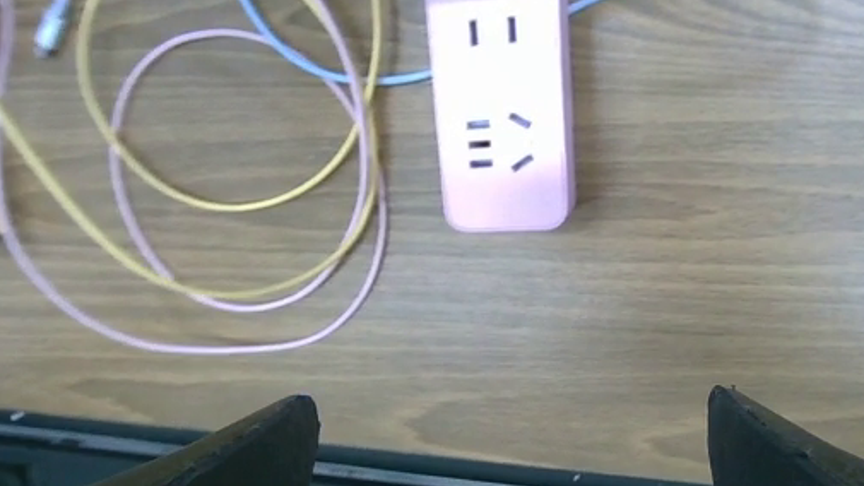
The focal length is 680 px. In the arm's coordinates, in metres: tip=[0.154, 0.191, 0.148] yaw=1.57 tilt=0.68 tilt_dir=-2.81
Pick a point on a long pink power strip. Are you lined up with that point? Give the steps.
Long pink power strip: pixel (498, 36)
Spot straight below the gripper: (602, 301)
Error right in the picture ≈ -0.028 m
Error up in the picture ≈ 0.092 m
Picture right, in the arm's axes = (cos(yaw), sin(yaw)) = (cos(1.57), sin(1.57)) = (0.001, 1.000)
Picture up, in the arm's axes = (-sin(yaw), cos(yaw)) = (-1.000, 0.001)
Move = error right × picture right + error up × picture up = -0.028 × (0.001, 1.000) + 0.092 × (-1.000, 0.001) = (-0.092, -0.028) m
Target = tip + move = (0.154, 0.191) + (-0.092, -0.028) = (0.062, 0.163) m
Length of the move = √((-0.092)² + (-0.028)²) = 0.096 m
Lined up (within 0.02 m)? 0.096 ≥ 0.02, so no
